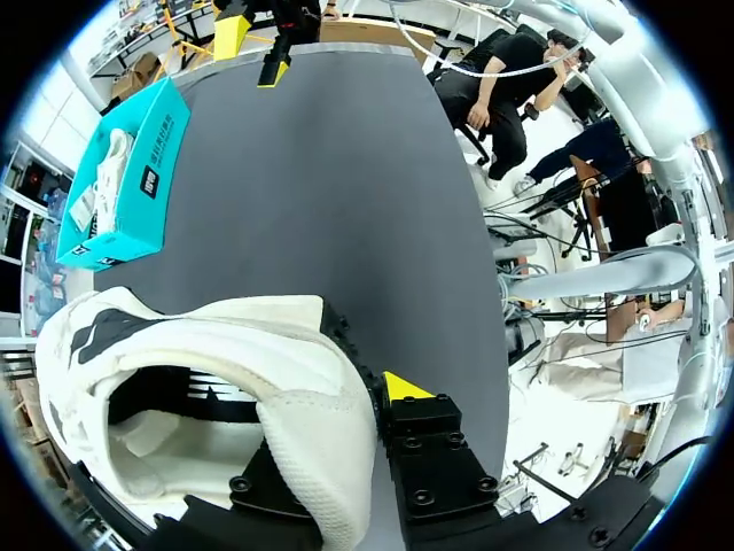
Between the spot at pixel x=211, y=126 and the shoe at x=231, y=369, the distance is 62 cm.
Ranking the shoe at x=231, y=369 and the spot at pixel x=473, y=440 by depth, the farther comes out as the spot at pixel x=473, y=440.
The spot at pixel x=211, y=126 sits 41 cm from the camera.
The z-distance from the camera to the spot at pixel x=447, y=137 is 49 cm.
From the viewpoint of this photo, the spot at pixel x=251, y=218 is 40 cm away.
The distance from the camera to the spot at pixel x=260, y=233 is 40 cm.
The depth of the spot at pixel x=234, y=118 is 42 cm.
